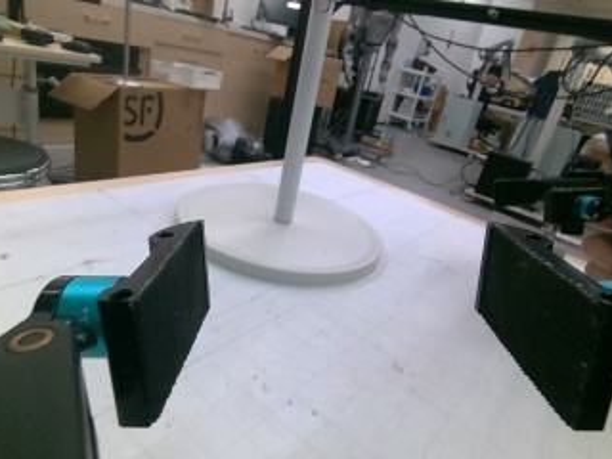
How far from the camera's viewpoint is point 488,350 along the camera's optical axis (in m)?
0.315

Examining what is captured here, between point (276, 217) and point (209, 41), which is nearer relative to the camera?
point (276, 217)

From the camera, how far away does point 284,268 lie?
0.339 meters

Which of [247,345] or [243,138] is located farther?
[243,138]

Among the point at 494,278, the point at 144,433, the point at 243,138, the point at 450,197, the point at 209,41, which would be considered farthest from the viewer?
the point at 450,197

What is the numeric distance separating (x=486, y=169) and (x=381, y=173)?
786mm

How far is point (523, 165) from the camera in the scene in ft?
9.391

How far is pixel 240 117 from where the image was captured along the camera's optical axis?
330.4 cm

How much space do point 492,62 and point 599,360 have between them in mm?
5294

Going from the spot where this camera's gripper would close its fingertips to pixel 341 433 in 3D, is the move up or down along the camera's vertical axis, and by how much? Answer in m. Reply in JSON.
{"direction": "down", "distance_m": 0.100}

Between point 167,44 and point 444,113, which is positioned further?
point 444,113

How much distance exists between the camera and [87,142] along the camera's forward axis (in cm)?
175.6

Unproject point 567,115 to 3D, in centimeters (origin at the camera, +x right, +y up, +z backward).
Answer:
(199.9, 87.2, -316.7)

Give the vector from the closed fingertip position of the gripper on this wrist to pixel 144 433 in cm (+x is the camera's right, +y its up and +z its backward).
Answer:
(-8.5, -8.9, -8.1)

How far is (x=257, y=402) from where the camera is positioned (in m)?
0.224

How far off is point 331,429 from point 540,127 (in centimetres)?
354.9

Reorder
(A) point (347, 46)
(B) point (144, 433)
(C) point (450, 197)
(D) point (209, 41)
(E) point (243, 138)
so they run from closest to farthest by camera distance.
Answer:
(B) point (144, 433), (E) point (243, 138), (D) point (209, 41), (C) point (450, 197), (A) point (347, 46)

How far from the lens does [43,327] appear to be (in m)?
0.065

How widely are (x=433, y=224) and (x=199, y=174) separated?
1.040 feet

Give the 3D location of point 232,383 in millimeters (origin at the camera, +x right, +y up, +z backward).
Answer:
(-42, -87, -234)

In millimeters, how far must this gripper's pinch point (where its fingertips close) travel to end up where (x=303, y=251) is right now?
262

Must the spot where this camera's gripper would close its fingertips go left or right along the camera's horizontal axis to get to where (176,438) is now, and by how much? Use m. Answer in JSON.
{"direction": "left", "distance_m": 0.070}

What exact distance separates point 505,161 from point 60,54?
2.716 m

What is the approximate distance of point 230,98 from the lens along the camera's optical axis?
3.173 metres

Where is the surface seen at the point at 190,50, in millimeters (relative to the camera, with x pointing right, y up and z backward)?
(-782, 1207, -2790)

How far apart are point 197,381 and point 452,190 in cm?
339.2

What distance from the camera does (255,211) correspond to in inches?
17.25
